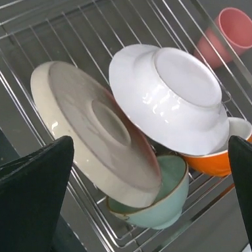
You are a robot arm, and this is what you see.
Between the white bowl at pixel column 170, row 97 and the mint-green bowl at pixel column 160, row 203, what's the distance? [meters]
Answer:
Roughly 0.127 meters in a straight line.
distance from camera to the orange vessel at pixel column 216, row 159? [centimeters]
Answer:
The depth is 33.9 centimeters.
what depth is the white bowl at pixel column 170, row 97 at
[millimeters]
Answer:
Roughly 327 millimeters from the viewpoint.
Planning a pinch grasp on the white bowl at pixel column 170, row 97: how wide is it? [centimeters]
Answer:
It's about 20.9 centimeters across.
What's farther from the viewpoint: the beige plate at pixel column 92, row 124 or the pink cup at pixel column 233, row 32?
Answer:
The pink cup is further.
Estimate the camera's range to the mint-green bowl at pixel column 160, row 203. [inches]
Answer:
The depth is 11.5 inches.
